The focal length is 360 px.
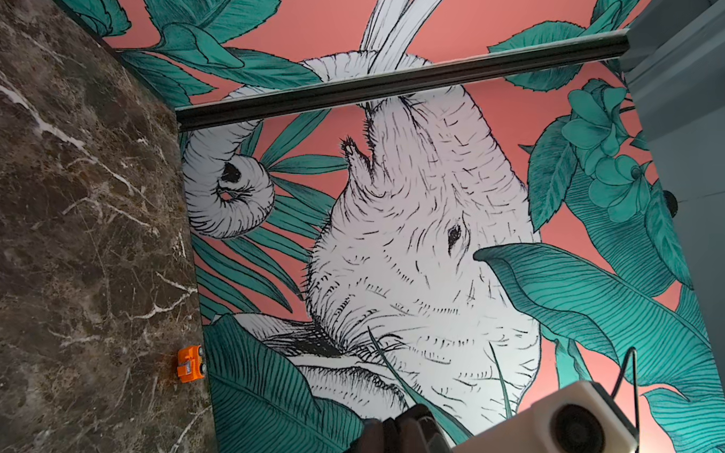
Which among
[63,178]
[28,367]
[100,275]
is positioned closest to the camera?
[28,367]

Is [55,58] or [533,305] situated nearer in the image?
[55,58]

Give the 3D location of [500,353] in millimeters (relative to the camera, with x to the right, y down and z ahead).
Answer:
(271, 231, 675)

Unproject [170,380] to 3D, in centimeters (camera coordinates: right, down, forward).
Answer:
(-25.3, 19.3, 49.6)

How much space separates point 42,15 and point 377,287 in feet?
1.855

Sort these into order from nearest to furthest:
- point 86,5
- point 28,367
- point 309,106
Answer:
1. point 28,367
2. point 86,5
3. point 309,106

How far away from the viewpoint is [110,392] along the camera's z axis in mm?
389

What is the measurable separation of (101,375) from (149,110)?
0.373 m

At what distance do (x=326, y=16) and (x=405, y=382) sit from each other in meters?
0.610

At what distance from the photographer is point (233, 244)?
722mm

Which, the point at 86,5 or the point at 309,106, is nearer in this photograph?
the point at 86,5

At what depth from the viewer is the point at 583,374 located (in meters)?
0.662

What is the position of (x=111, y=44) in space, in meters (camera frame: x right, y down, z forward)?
(-0.358, -0.244, 0.553)

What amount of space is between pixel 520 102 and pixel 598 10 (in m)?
0.206

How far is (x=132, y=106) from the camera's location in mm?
539

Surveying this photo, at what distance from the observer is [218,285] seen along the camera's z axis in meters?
0.710

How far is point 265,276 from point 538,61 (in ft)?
2.339

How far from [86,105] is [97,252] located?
16.2cm

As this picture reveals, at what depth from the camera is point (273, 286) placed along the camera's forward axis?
708 millimetres

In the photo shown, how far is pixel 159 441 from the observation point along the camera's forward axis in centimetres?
44.6

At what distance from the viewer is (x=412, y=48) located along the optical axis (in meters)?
0.691

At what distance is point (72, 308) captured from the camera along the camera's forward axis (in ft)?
1.185

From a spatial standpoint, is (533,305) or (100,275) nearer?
(100,275)
